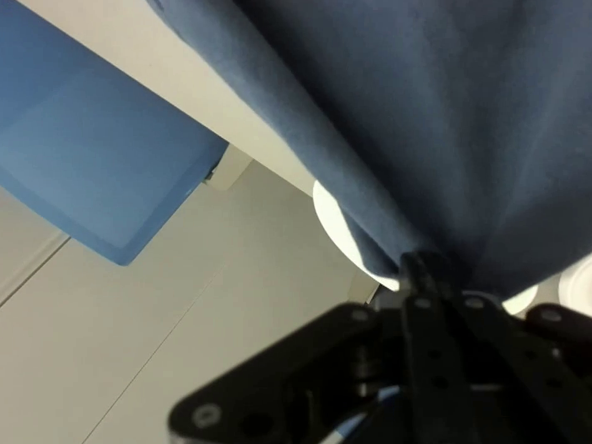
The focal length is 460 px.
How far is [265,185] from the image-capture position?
69.99 inches

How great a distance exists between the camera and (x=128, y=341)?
146.7 cm

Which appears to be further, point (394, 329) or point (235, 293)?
point (235, 293)

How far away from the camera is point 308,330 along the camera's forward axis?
0.114 meters

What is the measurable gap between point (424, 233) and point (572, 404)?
0.104 m

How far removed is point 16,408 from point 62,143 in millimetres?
914

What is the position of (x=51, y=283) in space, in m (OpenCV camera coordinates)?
(-0.766, 0.195, 1.517)

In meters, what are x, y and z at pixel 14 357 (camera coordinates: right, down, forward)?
(-0.817, 0.397, 1.415)

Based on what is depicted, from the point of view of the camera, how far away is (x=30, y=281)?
1515 millimetres

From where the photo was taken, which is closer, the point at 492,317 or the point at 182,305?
the point at 492,317

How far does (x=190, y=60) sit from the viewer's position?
1.525ft

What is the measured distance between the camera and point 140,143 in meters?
0.839

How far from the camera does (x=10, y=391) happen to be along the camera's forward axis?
1375mm

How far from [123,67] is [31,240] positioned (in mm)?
1234

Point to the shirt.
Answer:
(495, 122)

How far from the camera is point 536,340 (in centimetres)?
9.8

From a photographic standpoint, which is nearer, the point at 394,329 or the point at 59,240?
the point at 394,329

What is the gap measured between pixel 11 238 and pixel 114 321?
443 millimetres
